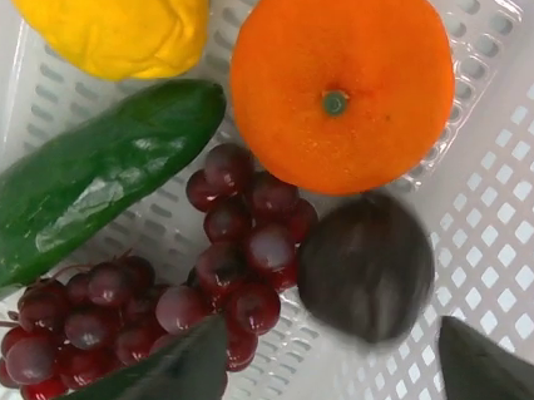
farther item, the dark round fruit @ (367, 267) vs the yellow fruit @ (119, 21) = the dark round fruit
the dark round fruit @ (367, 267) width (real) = 5.5 centimeters
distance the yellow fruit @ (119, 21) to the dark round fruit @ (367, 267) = 11.6 centimeters
